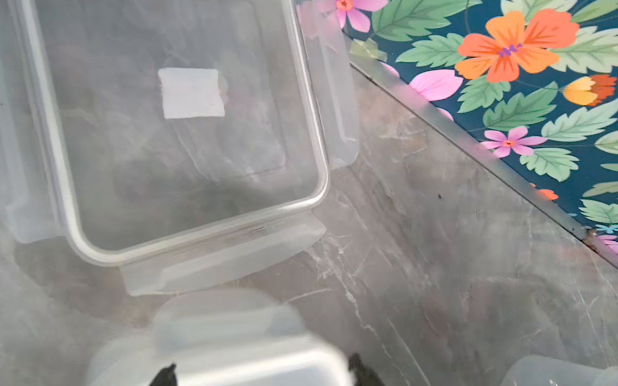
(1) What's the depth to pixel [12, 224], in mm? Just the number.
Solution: 157
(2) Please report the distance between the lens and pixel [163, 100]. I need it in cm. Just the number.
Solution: 20.4
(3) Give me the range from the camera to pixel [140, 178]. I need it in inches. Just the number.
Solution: 7.5
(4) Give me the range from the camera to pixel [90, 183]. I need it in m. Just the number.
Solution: 0.177
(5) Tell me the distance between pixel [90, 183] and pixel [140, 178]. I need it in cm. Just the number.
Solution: 2.5
